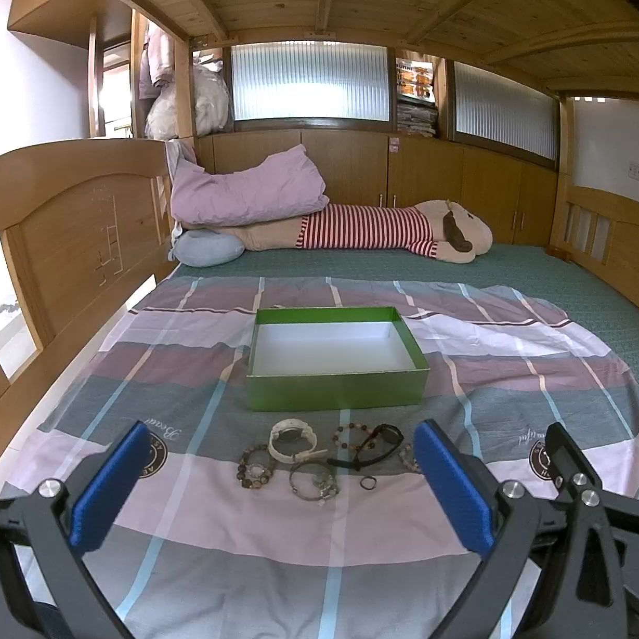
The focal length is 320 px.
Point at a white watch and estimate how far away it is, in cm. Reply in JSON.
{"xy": [290, 423], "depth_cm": 41.6}
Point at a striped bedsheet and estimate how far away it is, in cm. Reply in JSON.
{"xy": [212, 569], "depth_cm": 26.7}
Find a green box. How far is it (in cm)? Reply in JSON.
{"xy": [313, 357], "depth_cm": 58.4}
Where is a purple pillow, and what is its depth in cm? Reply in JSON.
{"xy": [287, 186], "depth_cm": 100.3}
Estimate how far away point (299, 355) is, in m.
0.592
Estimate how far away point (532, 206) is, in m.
1.204
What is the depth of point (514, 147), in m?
1.104
